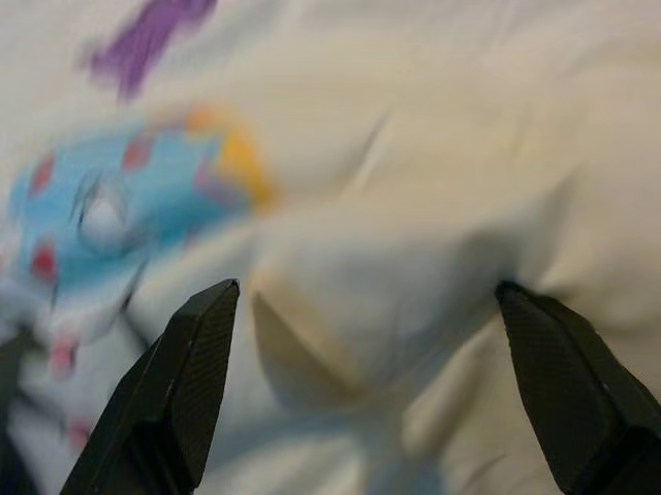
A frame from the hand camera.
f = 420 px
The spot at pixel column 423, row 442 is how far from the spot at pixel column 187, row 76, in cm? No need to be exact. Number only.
19

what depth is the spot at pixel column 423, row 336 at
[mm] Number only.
105

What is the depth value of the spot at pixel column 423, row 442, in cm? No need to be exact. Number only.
11

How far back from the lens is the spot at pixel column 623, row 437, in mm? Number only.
65

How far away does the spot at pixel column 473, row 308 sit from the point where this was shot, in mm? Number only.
104

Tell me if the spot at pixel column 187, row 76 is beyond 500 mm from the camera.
no

